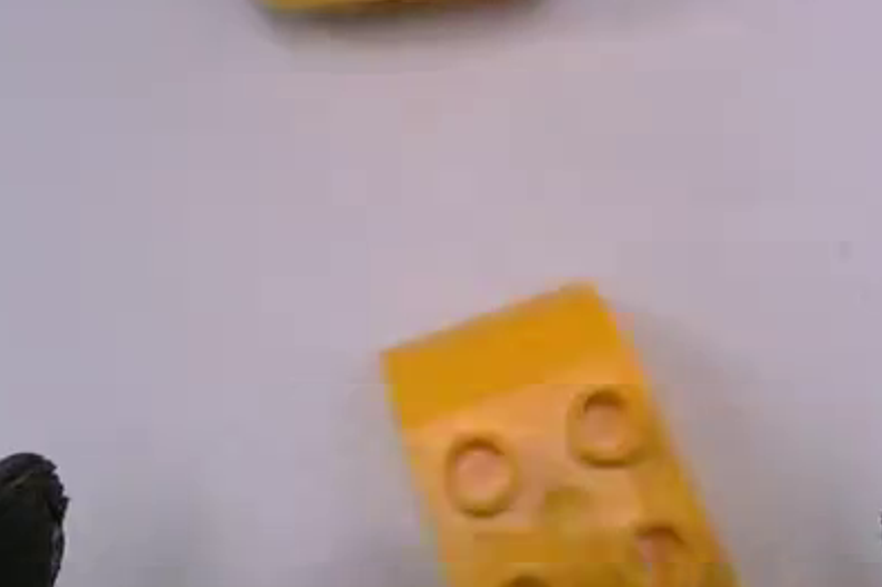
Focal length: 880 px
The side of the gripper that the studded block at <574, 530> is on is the right.
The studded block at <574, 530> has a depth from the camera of 0.101 m.
